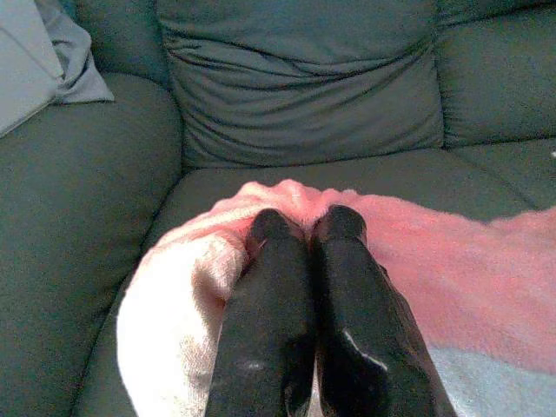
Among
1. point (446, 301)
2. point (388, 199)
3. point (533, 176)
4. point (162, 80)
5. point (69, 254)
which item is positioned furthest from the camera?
point (162, 80)

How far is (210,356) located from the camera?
0.237 feet

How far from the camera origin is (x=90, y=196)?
0.376 metres

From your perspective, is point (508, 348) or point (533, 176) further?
point (533, 176)

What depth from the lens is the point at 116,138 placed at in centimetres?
47.1

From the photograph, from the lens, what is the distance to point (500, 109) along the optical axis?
645 mm

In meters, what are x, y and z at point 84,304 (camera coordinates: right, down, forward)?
(-0.179, 0.088, 0.321)

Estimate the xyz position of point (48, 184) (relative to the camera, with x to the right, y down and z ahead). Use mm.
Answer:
(-233, -24, 350)

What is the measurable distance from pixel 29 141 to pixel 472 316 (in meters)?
0.462

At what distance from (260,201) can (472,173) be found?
552 millimetres

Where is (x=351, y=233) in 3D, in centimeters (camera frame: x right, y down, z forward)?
(1.6, 0.6, 8.1)

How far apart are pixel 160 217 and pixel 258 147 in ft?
0.681

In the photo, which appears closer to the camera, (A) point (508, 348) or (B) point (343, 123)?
(A) point (508, 348)

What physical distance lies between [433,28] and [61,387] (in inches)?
29.77

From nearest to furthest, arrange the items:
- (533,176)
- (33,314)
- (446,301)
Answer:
(446,301)
(33,314)
(533,176)

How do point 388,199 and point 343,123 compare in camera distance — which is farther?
point 343,123

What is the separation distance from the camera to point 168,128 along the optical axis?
1.954 ft

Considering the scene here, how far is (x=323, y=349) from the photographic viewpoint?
0.061m

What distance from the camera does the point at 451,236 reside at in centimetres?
12.1

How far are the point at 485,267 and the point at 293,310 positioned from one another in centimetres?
8.1

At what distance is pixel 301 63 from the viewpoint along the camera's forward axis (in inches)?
22.83

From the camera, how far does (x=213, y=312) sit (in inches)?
2.81

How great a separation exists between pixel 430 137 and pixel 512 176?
16.0 cm
